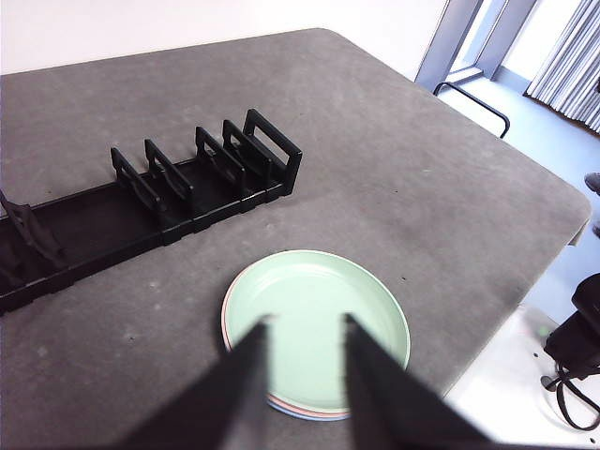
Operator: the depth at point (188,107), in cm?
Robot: 74.6 cm.
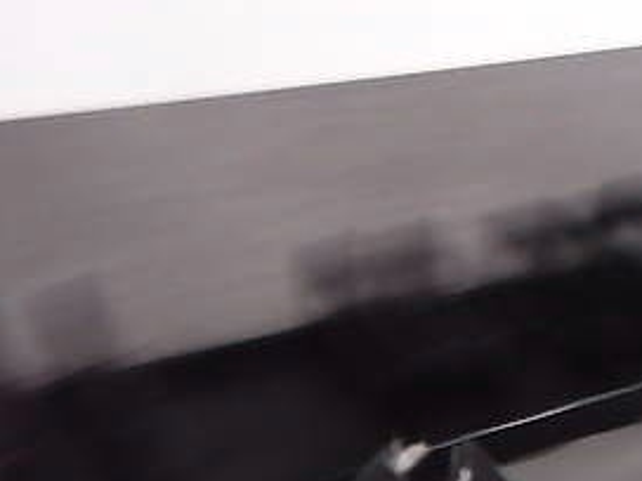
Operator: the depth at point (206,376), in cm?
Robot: 54.3 cm.
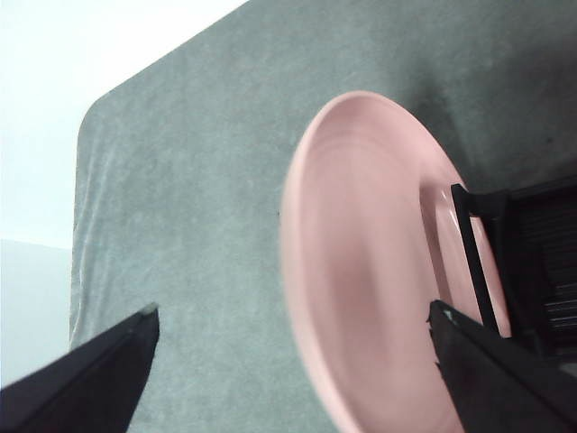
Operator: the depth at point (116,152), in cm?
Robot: 60.6 cm.
